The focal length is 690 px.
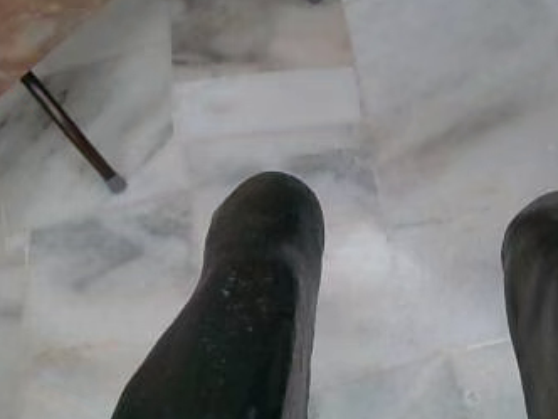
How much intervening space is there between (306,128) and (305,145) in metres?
0.031

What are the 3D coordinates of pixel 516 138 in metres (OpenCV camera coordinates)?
(0.342, -0.103, 0.946)

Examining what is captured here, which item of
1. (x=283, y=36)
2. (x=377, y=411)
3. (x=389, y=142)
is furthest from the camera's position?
(x=283, y=36)

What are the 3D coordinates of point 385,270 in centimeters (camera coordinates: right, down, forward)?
(14.5, 8.1, 91.5)

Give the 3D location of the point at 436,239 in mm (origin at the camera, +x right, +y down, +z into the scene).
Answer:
(214, 40, 913)

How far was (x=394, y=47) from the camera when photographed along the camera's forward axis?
108.9cm

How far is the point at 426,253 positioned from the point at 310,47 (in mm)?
429

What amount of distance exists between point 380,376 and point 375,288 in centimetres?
11.7

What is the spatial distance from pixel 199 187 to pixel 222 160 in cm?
5.6

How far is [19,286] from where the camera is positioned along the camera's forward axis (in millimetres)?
1077

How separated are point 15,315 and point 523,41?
0.872 m

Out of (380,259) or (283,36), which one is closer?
(380,259)

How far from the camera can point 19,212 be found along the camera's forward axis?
1.143 meters

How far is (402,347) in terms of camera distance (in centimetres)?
86.3

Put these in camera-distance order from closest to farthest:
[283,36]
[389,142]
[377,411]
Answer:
1. [377,411]
2. [389,142]
3. [283,36]

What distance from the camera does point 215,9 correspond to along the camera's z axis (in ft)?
4.074

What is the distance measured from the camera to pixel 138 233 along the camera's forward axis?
3.490 ft

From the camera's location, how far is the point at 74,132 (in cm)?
102.6

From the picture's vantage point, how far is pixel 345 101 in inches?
41.99

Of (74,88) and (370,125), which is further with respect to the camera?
(74,88)

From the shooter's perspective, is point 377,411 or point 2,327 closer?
point 377,411

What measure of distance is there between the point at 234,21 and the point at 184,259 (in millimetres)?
457

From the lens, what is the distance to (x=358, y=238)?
37.35 inches
